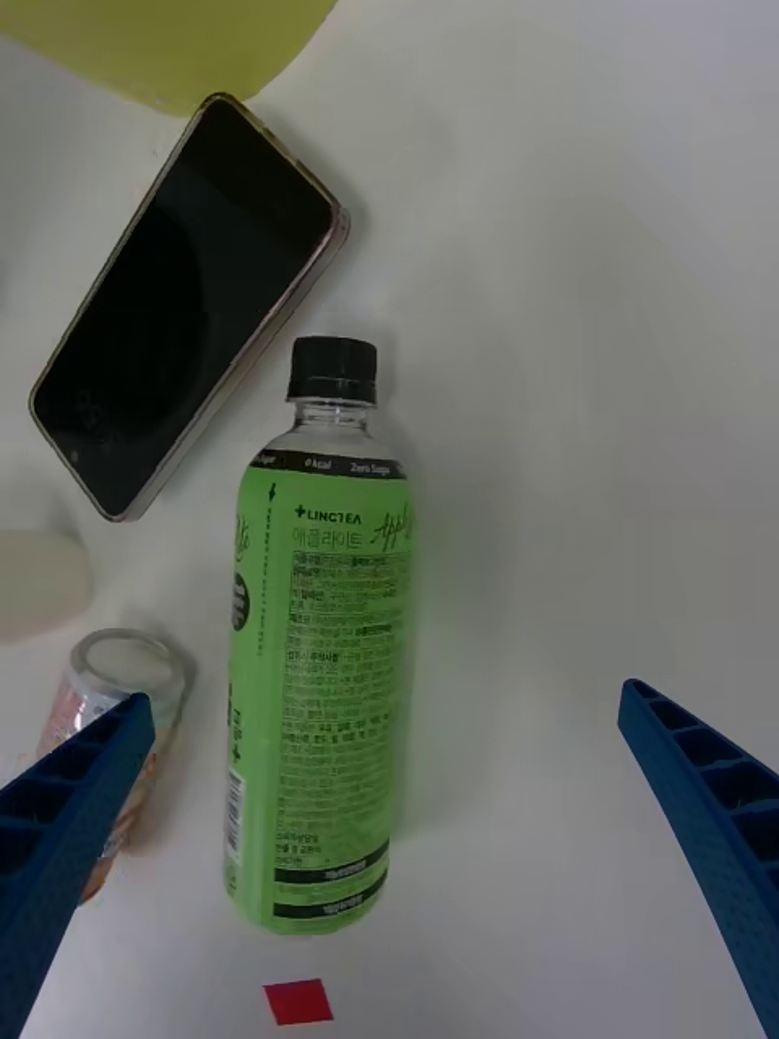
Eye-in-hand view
object width the green bottle near 323,539 (cm): 5.9
larger camera distance the black phone or the green bottle near 323,539: black phone
the black cap_width (cm): 2.8
